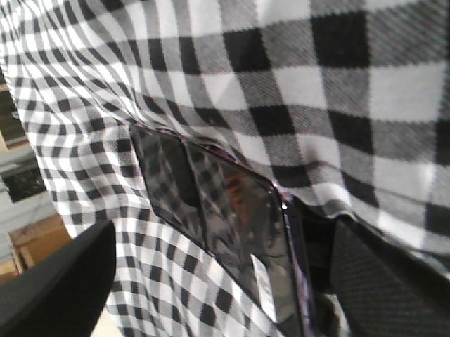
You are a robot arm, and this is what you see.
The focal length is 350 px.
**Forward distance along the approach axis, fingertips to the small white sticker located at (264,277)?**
about 2.0cm

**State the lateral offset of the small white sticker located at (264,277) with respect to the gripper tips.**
right 1.6cm

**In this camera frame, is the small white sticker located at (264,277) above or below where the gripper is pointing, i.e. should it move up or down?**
down

